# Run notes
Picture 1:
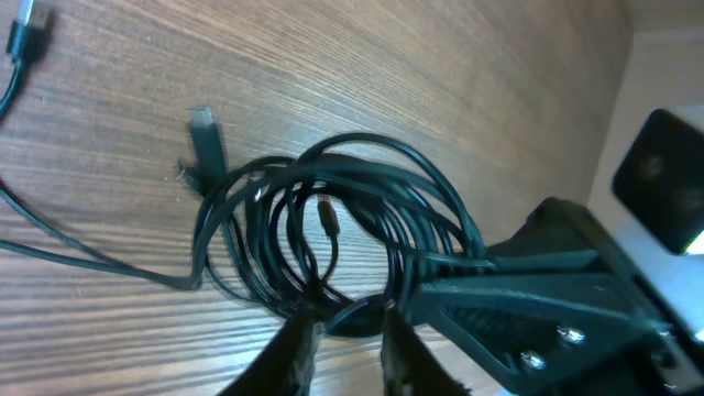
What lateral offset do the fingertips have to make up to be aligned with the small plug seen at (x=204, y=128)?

9.6 cm to the left

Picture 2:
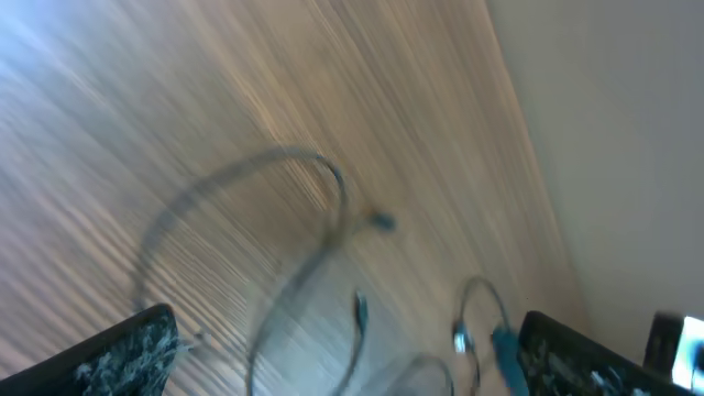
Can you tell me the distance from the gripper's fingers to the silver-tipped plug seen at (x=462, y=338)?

43.9 cm

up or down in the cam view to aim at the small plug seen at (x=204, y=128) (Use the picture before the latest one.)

Up

